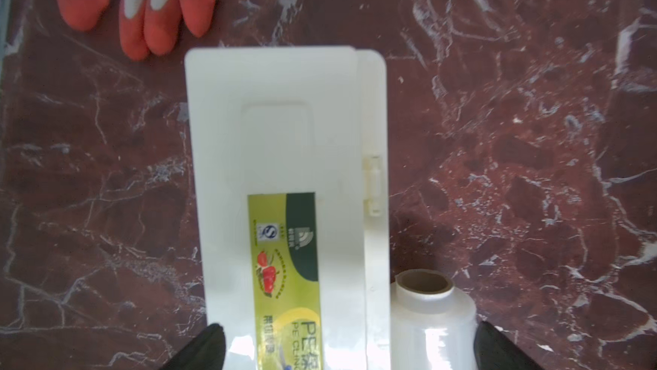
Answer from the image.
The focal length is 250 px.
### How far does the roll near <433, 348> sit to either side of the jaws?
Should be 5.2 centimetres to the right.

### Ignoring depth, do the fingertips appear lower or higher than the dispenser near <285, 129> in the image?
In the image, the fingertips appear lower than the dispenser near <285, 129>.

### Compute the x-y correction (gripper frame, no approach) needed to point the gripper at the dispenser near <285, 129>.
It's 2.7 centimetres to the left and 6.0 centimetres up.

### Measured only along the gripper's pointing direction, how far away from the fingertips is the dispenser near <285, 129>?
Roughly 4.6 centimetres.

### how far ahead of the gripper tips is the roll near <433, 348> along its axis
About 3.5 centimetres along the axis.

